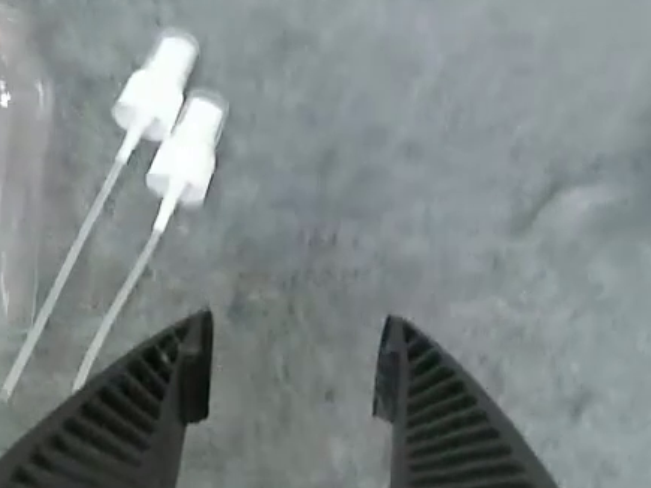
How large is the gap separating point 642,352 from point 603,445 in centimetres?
5.2

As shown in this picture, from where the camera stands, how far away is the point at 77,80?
26.2 cm

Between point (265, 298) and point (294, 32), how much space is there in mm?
126

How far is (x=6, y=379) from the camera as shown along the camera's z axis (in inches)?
8.84

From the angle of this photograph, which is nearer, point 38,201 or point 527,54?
point 38,201

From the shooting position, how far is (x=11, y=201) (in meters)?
0.240

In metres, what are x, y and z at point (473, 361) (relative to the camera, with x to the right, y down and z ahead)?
(0.064, 0.051, 0.300)

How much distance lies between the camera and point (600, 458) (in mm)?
314

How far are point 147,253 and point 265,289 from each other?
4.9 centimetres

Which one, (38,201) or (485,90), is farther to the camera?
(485,90)

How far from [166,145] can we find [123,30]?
55 millimetres

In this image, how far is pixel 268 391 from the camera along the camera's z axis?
0.261m

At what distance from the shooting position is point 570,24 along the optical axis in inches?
14.71

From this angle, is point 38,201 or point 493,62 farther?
point 493,62

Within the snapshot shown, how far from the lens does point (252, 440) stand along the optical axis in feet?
0.832

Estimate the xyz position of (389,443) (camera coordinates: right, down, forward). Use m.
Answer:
(0.026, 0.080, 0.275)

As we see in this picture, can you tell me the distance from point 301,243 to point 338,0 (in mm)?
124

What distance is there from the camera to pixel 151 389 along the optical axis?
0.110m

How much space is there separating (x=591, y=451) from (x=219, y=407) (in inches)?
6.79

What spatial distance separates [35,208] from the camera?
0.242m

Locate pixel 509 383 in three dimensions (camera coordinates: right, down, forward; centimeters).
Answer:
(8.1, 6.1, 30.5)
